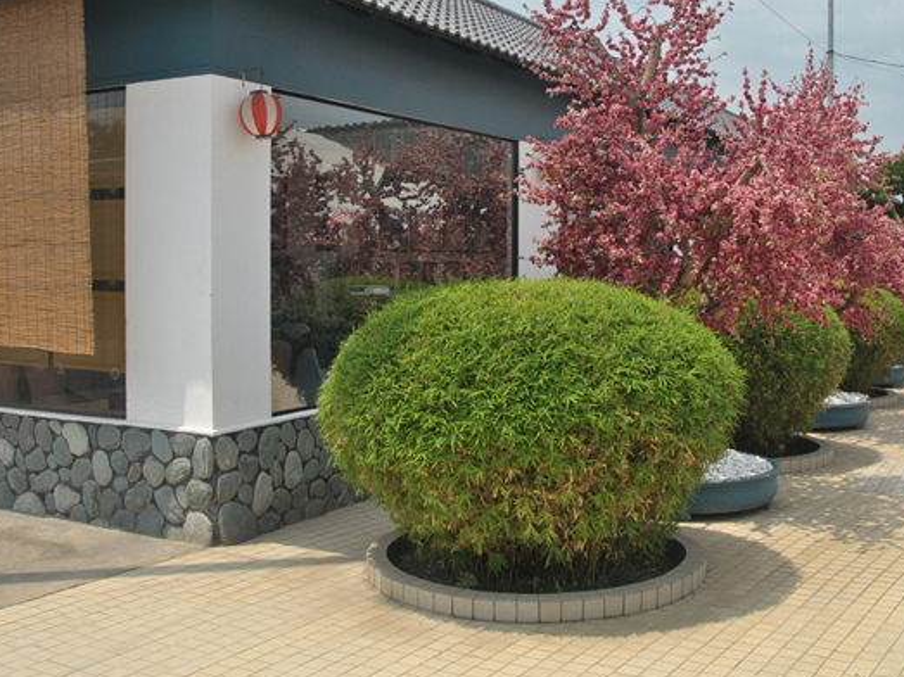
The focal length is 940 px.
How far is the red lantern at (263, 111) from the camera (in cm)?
650.4
